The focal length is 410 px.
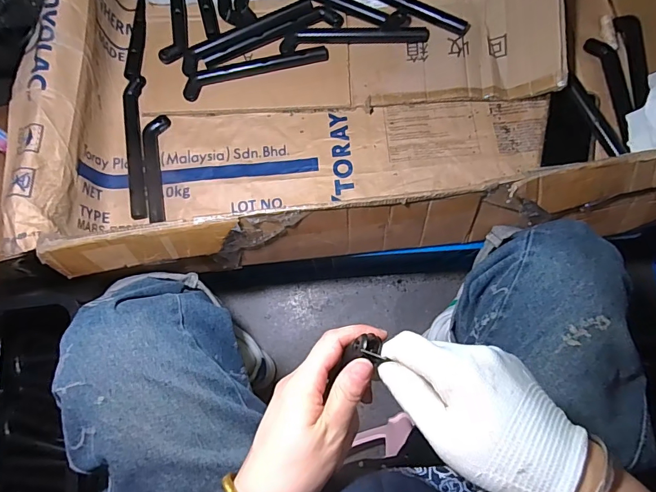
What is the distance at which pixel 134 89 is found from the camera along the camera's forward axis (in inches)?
26.99

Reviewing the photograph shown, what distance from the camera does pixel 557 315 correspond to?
15.29 inches

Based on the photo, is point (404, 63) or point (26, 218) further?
point (404, 63)

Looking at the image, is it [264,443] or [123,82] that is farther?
[123,82]

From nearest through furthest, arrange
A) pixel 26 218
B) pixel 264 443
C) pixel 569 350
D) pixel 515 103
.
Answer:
pixel 264 443, pixel 569 350, pixel 26 218, pixel 515 103

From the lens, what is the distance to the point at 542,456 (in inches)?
9.12

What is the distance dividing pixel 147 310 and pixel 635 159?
0.59 m

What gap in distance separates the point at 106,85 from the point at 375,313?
0.64 m

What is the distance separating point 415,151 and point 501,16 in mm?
264

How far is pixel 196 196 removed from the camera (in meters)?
0.67

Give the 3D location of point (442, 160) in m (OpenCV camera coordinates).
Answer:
(0.186, -0.139, 0.667)

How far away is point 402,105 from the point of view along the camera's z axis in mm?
689

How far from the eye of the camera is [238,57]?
0.69 metres

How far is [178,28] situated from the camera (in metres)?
0.69

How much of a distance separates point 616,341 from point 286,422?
1.031ft

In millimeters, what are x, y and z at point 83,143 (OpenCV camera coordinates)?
(-370, -154, 622)

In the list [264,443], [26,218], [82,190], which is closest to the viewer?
[264,443]

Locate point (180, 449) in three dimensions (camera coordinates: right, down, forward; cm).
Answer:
(-13.8, 18.9, 38.4)

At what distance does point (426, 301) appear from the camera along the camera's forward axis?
852 millimetres

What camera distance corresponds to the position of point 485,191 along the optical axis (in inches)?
21.26

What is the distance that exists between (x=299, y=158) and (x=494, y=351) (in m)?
0.49

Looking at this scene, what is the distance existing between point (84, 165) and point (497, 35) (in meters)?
0.69

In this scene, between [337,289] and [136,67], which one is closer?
[136,67]
